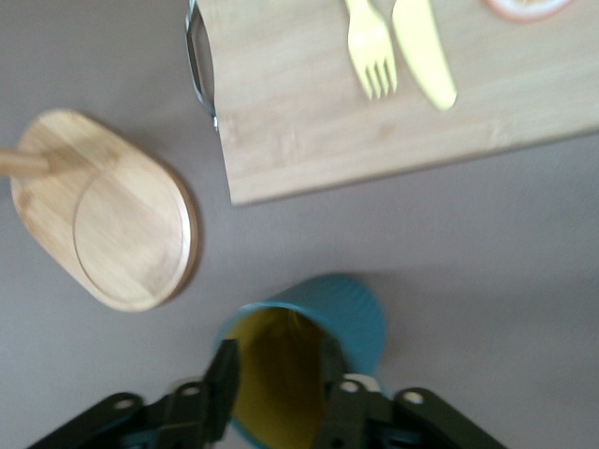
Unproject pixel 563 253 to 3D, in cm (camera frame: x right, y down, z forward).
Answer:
(16.3, 1.7, 22.3)

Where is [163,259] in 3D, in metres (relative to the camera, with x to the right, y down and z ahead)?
(-0.116, 0.028, 0.303)

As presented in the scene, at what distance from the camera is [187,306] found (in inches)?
12.49

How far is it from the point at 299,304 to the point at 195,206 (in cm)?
16.9

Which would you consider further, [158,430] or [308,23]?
[308,23]

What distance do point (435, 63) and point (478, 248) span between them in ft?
0.399

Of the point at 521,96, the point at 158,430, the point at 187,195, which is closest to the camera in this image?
the point at 158,430

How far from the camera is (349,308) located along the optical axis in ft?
0.665

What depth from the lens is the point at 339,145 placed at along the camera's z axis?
0.812 ft

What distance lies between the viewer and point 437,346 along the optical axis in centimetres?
25.2

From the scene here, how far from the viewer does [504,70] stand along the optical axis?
0.212 metres

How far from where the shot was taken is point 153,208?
30.3 cm

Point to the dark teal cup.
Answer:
(323, 327)

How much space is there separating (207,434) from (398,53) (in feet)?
0.745

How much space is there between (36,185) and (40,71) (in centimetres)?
11.0

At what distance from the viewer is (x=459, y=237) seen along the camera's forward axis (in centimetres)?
24.2

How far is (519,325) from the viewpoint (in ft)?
0.770

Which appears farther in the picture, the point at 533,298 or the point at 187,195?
the point at 187,195
